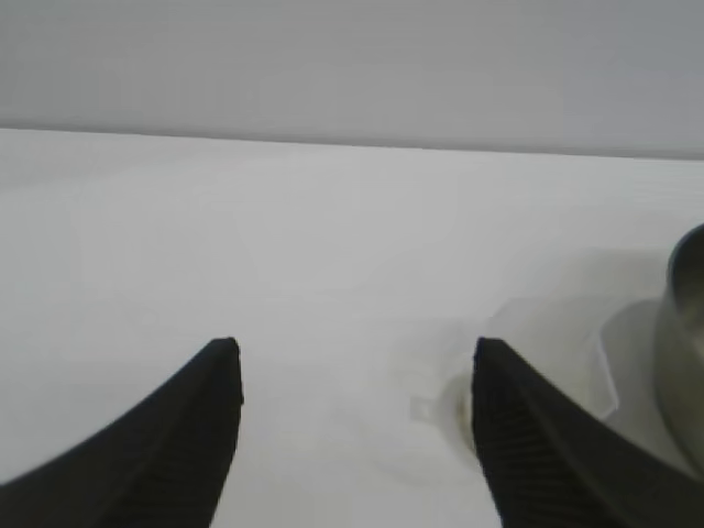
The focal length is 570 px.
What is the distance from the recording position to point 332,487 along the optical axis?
296 mm

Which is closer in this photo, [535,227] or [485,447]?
[485,447]

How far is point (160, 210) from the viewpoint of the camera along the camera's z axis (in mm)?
445

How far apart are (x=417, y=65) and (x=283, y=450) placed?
0.35 metres

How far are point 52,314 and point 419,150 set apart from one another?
1.144 ft

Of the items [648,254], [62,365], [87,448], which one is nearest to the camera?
[87,448]

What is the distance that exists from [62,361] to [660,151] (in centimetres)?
57.3

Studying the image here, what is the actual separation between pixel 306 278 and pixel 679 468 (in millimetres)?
257

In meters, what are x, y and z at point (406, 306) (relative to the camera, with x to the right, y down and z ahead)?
(0.033, 0.040, 0.399)

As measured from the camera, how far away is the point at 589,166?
568 mm

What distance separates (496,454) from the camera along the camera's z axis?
0.11 m

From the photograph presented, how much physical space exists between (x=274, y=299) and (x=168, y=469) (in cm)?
31.2

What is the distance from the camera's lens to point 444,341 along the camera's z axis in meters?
0.38

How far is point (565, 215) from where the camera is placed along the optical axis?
1.649 ft

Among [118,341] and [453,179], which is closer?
[118,341]

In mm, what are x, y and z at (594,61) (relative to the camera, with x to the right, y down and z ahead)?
(209, -168, 509)

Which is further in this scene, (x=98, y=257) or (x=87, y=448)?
(x=98, y=257)

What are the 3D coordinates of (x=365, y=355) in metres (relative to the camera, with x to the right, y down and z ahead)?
(0.004, 0.068, 0.362)

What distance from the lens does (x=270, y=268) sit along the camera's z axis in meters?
0.41

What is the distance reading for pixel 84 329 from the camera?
0.35 m

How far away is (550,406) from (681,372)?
245mm

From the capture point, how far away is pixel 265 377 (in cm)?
34.2

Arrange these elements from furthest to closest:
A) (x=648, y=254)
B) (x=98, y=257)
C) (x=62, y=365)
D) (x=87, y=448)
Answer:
1. (x=648, y=254)
2. (x=98, y=257)
3. (x=62, y=365)
4. (x=87, y=448)
